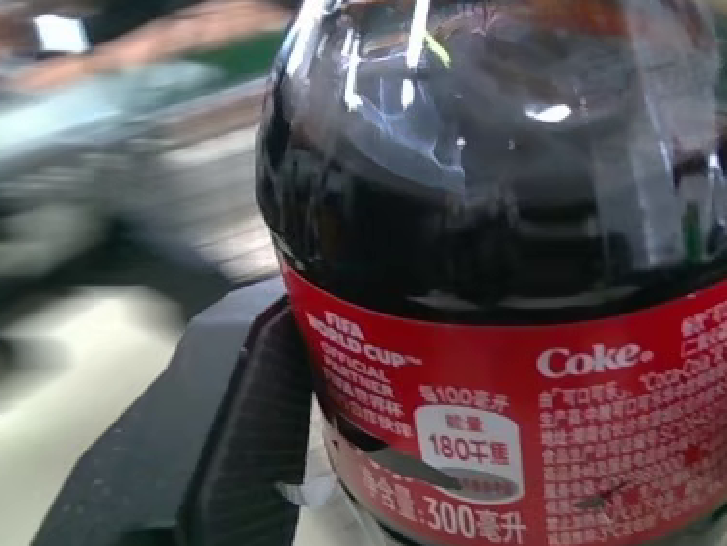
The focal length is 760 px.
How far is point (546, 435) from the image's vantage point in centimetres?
6.5

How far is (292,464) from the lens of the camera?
0.264 ft

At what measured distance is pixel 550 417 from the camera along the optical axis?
0.064 m

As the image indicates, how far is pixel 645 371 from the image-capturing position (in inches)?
2.43

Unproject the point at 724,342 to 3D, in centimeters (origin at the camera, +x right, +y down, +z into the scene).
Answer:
(3.2, 0.6, 6.3)

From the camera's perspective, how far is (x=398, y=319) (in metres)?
0.065

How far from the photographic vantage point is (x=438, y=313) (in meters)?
0.063

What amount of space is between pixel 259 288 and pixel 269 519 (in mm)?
25

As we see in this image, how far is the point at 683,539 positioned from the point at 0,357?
0.482 feet

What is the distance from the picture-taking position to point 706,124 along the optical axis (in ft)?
0.198

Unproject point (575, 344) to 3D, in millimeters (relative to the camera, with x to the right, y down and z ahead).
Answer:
(17, 6, 60)

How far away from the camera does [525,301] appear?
0.060 m

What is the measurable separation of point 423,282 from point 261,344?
0.87 inches

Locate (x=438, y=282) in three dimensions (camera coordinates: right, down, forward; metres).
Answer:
(0.006, 0.001, 0.062)

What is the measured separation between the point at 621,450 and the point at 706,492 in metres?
0.015

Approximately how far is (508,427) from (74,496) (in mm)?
35

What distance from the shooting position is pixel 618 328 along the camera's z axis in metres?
0.060
